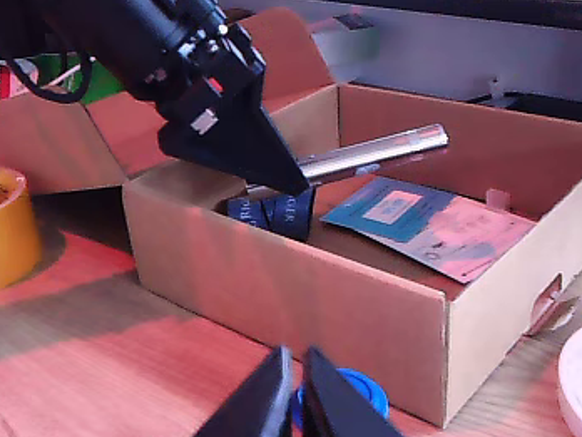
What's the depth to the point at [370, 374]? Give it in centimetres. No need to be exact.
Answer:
35 cm
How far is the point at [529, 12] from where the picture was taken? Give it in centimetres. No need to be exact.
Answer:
50 cm
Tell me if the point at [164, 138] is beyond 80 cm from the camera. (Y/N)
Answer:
N
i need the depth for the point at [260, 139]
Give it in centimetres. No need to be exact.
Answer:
37 cm
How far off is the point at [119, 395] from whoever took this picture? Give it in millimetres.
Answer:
366 mm
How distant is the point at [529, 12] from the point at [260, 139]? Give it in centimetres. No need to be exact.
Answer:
23 cm
